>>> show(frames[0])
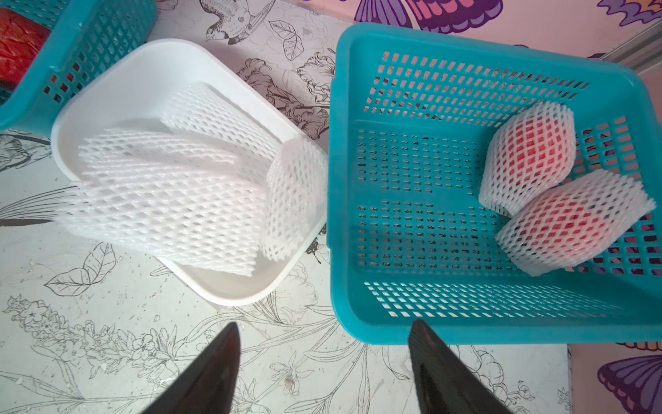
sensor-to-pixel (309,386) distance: 24.9 centimeters
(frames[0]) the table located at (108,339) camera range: 23.2 centimeters
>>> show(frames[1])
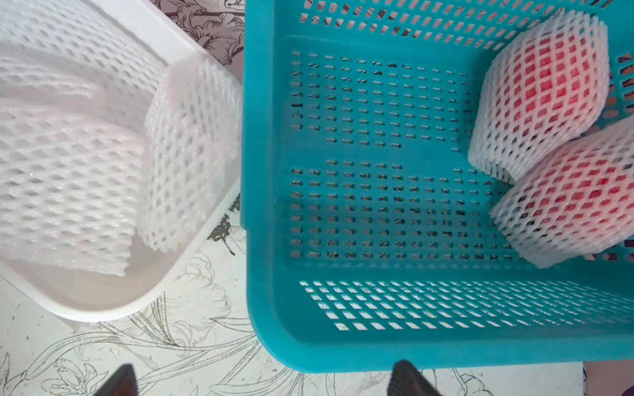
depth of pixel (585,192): 28.9 centimeters
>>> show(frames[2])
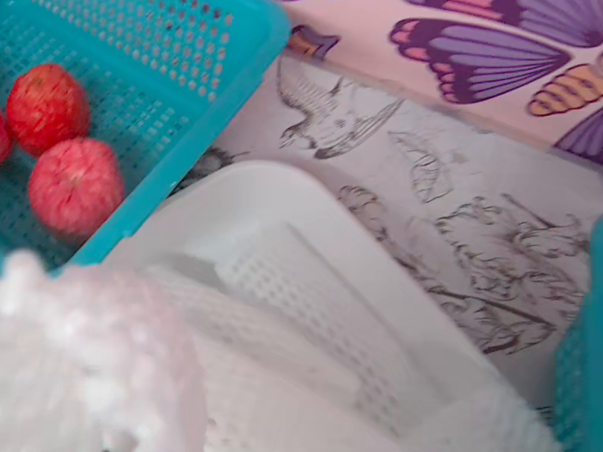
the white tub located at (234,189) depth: 34.9 centimeters
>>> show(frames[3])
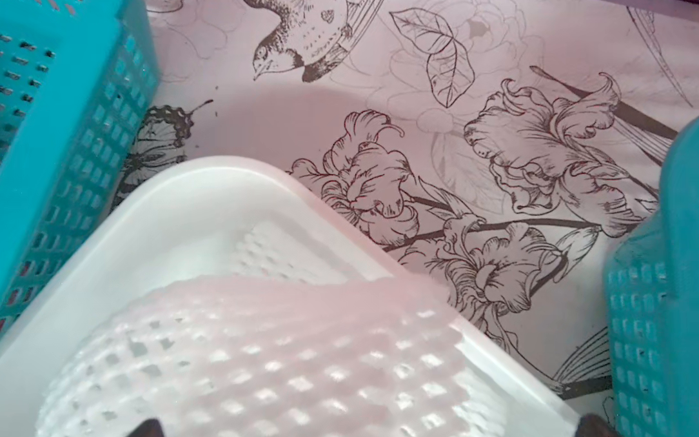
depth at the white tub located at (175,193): 18.0 centimeters
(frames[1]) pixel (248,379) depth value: 25.3 centimeters
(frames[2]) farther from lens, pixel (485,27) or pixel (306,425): pixel (485,27)
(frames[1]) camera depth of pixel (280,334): 16.1 centimeters
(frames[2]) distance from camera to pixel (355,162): 44.6 centimeters
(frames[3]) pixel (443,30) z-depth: 25.9 centimeters
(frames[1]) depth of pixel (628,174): 28.2 centimeters
